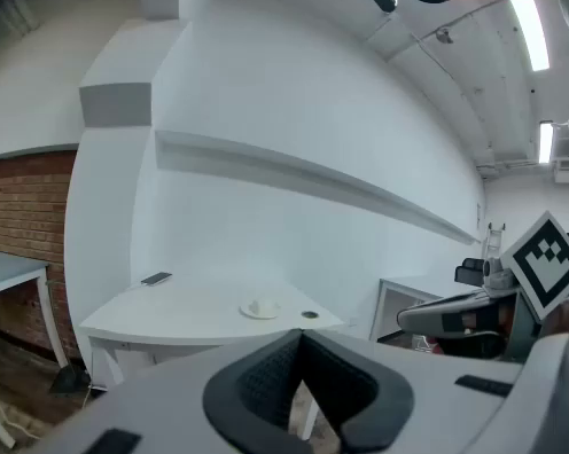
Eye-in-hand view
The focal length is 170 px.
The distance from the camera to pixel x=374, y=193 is 131 centimeters.
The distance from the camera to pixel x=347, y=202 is 125 centimeters.
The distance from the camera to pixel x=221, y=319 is 51 centimeters.
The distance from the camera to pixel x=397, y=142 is 129 centimeters.
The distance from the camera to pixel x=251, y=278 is 97 centimeters.
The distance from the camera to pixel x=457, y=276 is 164 centimeters.
